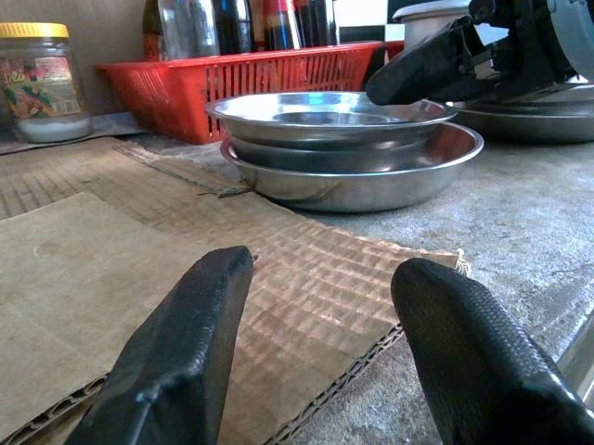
From this vantage point, how far off is the cardboard sheet @ column 111, row 279? No need to be exact.
15 centimetres
Camera distance of the spot at pixel column 524, row 134? No need to be exact.
30 centimetres
Depth estimate for the spot at pixel column 26, row 134, please. No need to be exact.
41 centimetres
Depth estimate for the spot at pixel column 166, row 305, please. No need to be exact.
7 centimetres
Where along the depth axis is the spot at pixel column 175, row 120, counting from the camera? No need to be exact.
39 centimetres
What's the length of the vector from the cardboard sheet @ column 111, row 279 to the spot at pixel column 524, row 134? No need to be exact.
31 centimetres
Find the depth of the spot at pixel column 74, row 108. No need to be exact.
42 centimetres
